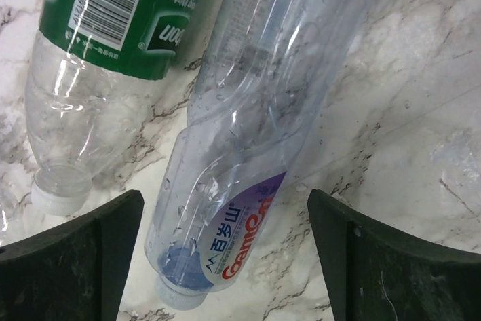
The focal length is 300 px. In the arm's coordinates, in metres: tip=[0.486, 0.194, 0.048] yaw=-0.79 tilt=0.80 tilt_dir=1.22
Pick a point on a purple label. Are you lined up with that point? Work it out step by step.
Purple label: at (233, 229)
Where the gripper would land if lowered straight down: (223, 196)
Error right in the picture ≈ 0.014 m
Error up in the picture ≈ -0.007 m
Picture right, in the arm's axes = (cos(yaw), sin(yaw)) = (cos(-0.79), sin(-0.79)) = (0.704, -0.710)
Picture up, in the arm's axes = (-sin(yaw), cos(yaw)) = (0.710, 0.704)
Move = error right × picture right + error up × picture up = 0.014 × (0.704, -0.710) + (-0.007) × (0.710, 0.704) = (0.005, -0.015) m
New position = tip + move = (0.486, 0.194) + (0.005, -0.015) = (0.491, 0.179) m
Length of the move = √(0.005² + (-0.015)²) = 0.016 m
Lined up (within 0.02 m)? 0.016 < 0.02, so yes
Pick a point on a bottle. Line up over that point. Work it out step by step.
Bottle: at (281, 39)
Where the gripper would land if lowered straight down: (223, 196)
Error right in the picture ≈ 0.022 m
Error up in the picture ≈ 0.079 m
Picture right, in the arm's axes = (cos(yaw), sin(yaw)) = (cos(-0.79), sin(-0.79)) = (0.704, -0.710)
Picture up, in the arm's axes = (-sin(yaw), cos(yaw)) = (0.710, 0.704)
Move = error right × picture right + error up × picture up = 0.022 × (0.704, -0.710) + 0.079 × (0.710, 0.704) = (0.072, 0.040) m
New position = tip + move = (0.486, 0.194) + (0.072, 0.040) = (0.558, 0.234) m
Length of the move = √(0.072² + 0.040²) = 0.082 m
Lined up to begin with (within 0.02 m)? 0.082 ≥ 0.02, so no
